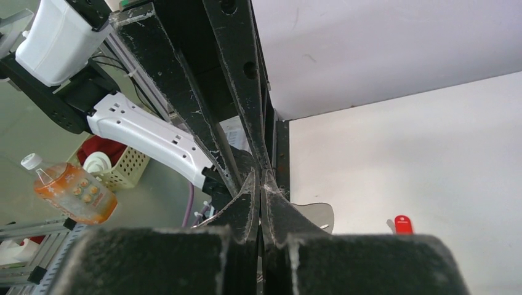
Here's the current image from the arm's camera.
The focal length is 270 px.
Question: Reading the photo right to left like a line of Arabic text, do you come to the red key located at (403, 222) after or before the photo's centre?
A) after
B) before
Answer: B

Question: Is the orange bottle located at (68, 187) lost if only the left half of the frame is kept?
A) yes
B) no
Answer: B

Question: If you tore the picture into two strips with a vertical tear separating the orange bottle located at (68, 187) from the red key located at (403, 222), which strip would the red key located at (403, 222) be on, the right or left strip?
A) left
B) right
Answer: B

